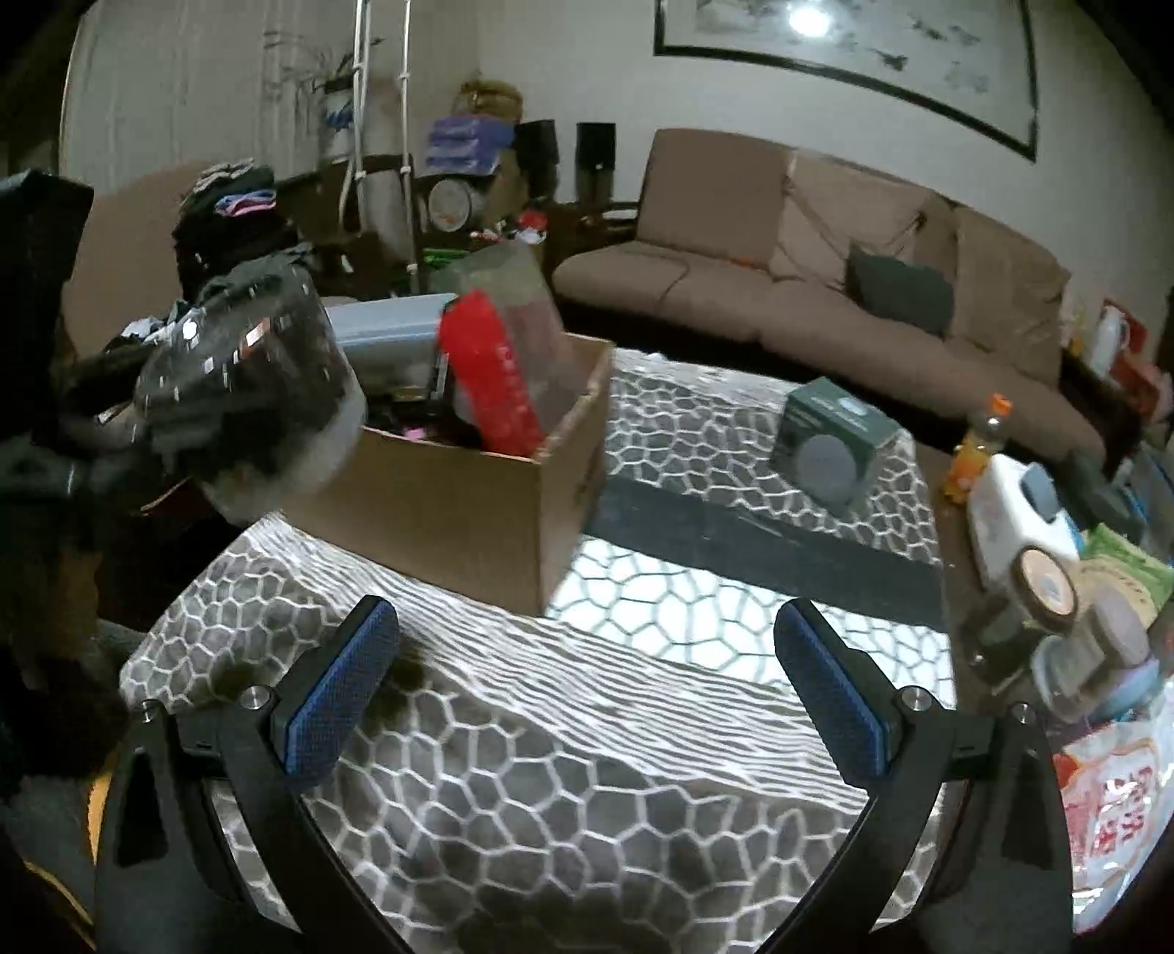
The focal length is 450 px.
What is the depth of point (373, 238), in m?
0.862
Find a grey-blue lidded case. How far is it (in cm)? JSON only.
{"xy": [385, 330], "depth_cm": 29.5}
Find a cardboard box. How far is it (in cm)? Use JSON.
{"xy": [469, 500], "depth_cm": 27.5}
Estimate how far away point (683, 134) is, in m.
1.367
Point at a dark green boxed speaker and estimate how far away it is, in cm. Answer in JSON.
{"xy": [836, 434], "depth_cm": 40.4}
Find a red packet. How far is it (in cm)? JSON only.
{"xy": [494, 382], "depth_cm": 23.4}
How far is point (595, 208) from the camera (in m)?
1.299
